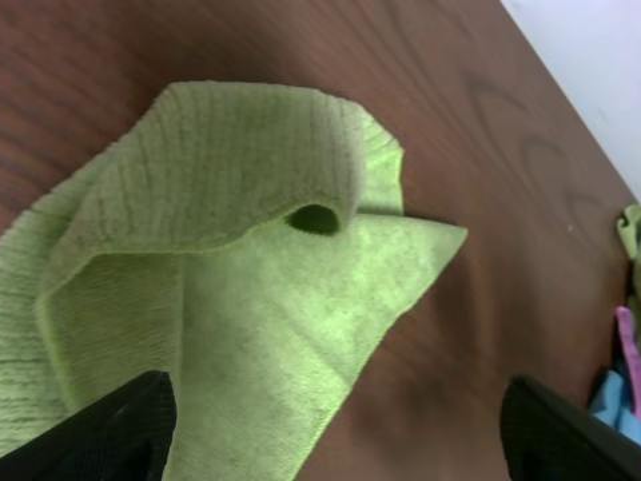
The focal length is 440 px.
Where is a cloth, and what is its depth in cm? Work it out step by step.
Pixel: (239, 307)
Endpoints: (23, 212), (321, 433)
Apparent span = √((321 − 23)² + (433 − 212)²) = 371 px
Physical span ≈ 18.6 cm
Distance = focal length × physical span ÷ apparent span = 440 × 18.6 ÷ 371 = 22.1 cm
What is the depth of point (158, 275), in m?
0.184
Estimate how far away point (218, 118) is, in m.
0.196
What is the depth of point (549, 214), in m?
0.442
